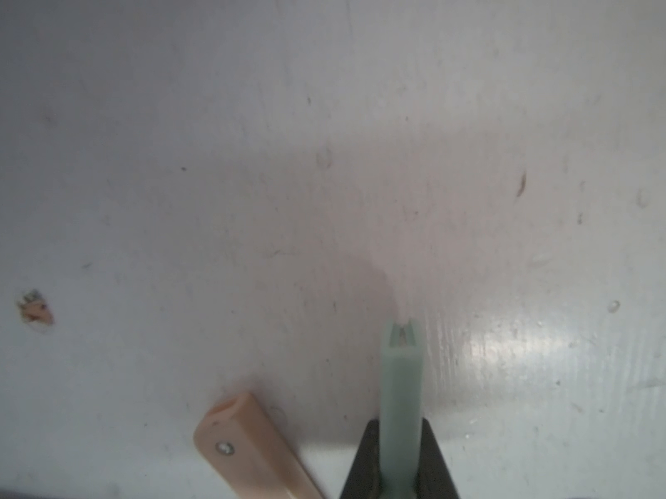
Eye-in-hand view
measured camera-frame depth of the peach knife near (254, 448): 8.7 centimeters
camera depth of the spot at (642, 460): 7.7 centimeters
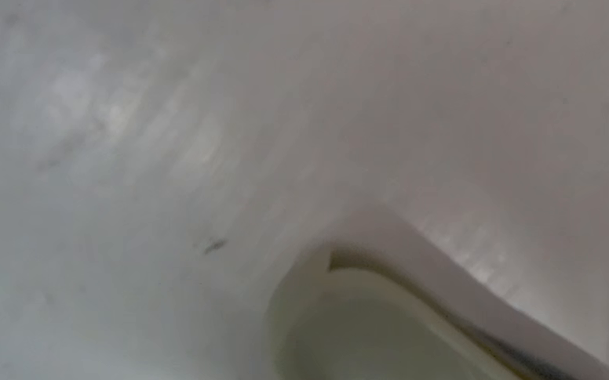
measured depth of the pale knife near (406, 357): 8.5 centimeters
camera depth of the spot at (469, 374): 8.5 centimeters
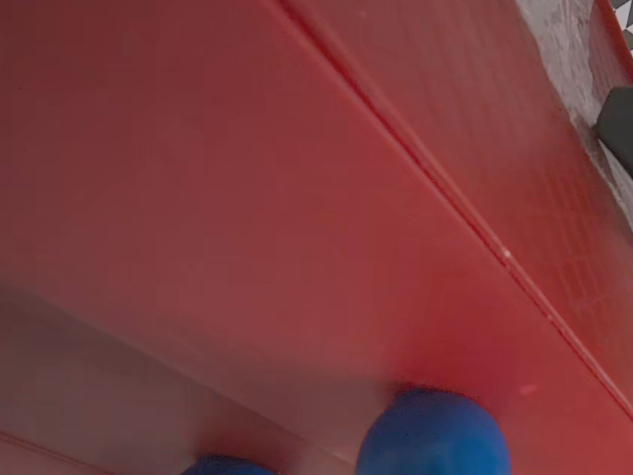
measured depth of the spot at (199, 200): 7.6 centimeters
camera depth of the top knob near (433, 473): 8.3 centimeters
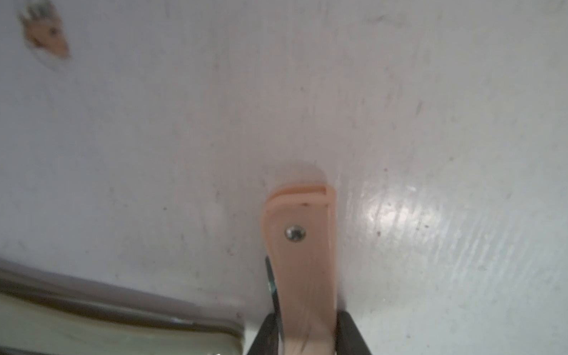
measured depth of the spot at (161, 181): 6.8 centimeters
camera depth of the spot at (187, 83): 5.8 centimeters
